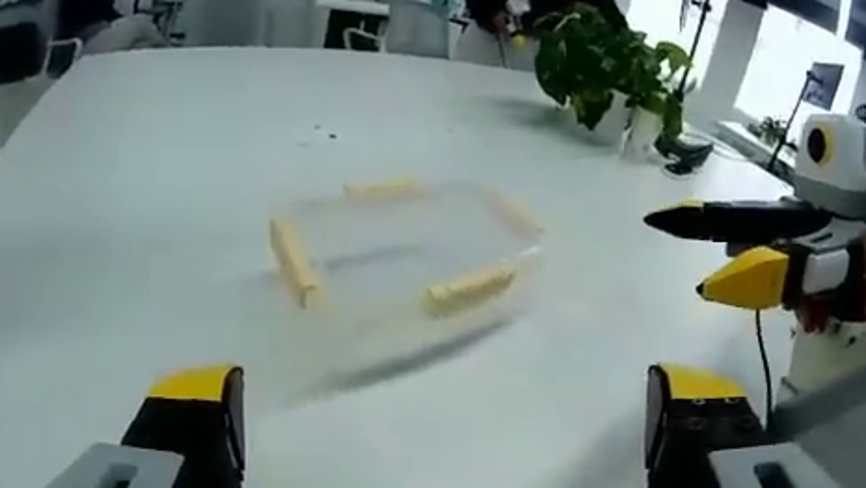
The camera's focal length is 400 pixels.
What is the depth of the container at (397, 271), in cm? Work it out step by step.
True span ≈ 13.1 cm
Edge pixels: (389, 183), (432, 355)
Span in the image = √((432 − 389)² + (355 − 183)²) = 177 px
Distance = focal length × true span ÷ span in the image = 400 × 13.1 ÷ 177 = 29.6 cm
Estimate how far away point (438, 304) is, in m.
0.210
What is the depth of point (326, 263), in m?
0.301
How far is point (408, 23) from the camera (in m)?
2.508
